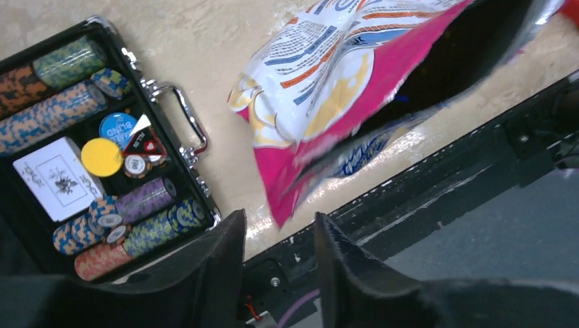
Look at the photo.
> How far off is pixel column 560, row 259 from whoever took this picture?
[a] 50 cm [b] 142 cm [c] 84 cm
[a] 50 cm
> I need to know which is nearer the camera, pixel column 572, row 158 or pixel column 189, row 289.
[a] pixel column 572, row 158 [b] pixel column 189, row 289
[b] pixel column 189, row 289
> I want to know how far pixel column 566, row 132 is from the camera.
[a] 45 cm [b] 123 cm [c] 74 cm
[a] 45 cm
> Which one's nearer, pixel column 509, row 168 or pixel column 189, row 190?
[a] pixel column 189, row 190 [b] pixel column 509, row 168
[a] pixel column 189, row 190
> Not the pixel distance, the real one: how far is pixel column 560, row 259 from pixel column 509, row 168?
[a] 19 cm [b] 10 cm
[a] 19 cm
> What's the range from the camera to pixel column 219, row 133?
[a] 42 cm [b] 25 cm
[a] 42 cm
